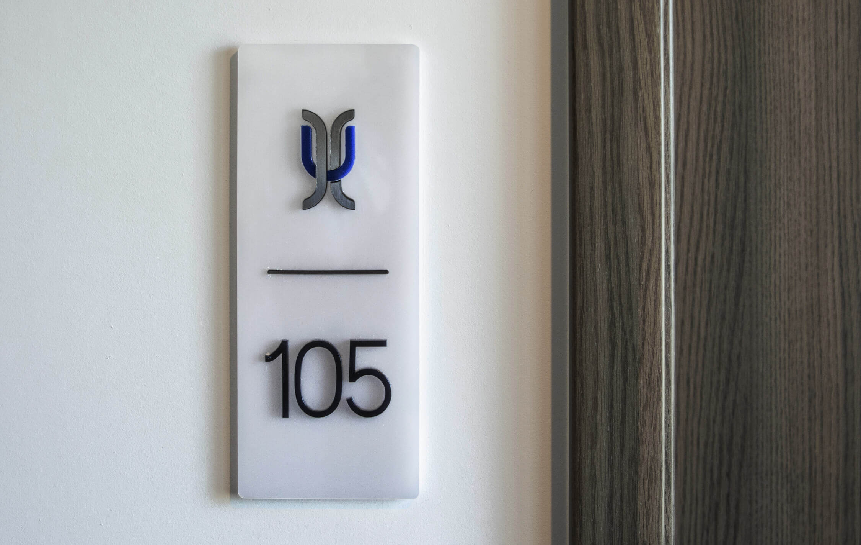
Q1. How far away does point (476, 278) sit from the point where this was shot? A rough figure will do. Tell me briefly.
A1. The scene depth at point (476, 278) is 34 centimetres.

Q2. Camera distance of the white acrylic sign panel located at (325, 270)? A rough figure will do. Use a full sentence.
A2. The range from the camera to the white acrylic sign panel located at (325, 270) is 33 centimetres.

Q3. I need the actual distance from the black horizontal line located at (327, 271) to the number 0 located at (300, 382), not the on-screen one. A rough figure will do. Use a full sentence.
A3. The black horizontal line located at (327, 271) and the number 0 located at (300, 382) sit about 6 centimetres from each other.

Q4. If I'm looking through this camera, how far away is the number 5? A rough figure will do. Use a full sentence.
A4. Looking through the camera, the number 5 is about 33 centimetres away.

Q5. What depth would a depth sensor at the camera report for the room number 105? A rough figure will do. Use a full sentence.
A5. Along the camera's viewing axis, the room number 105 is 33 centimetres out.

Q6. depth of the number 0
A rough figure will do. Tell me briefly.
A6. Measured from the camera, the number 0 is 33 centimetres away.

